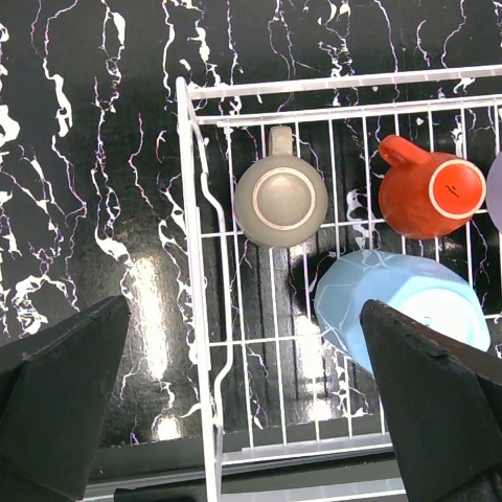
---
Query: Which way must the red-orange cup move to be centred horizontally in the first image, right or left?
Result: left
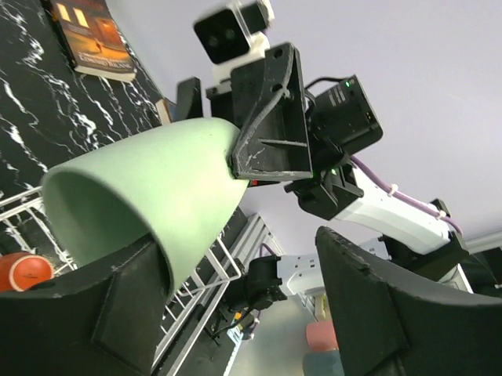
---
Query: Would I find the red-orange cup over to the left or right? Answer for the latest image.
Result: left
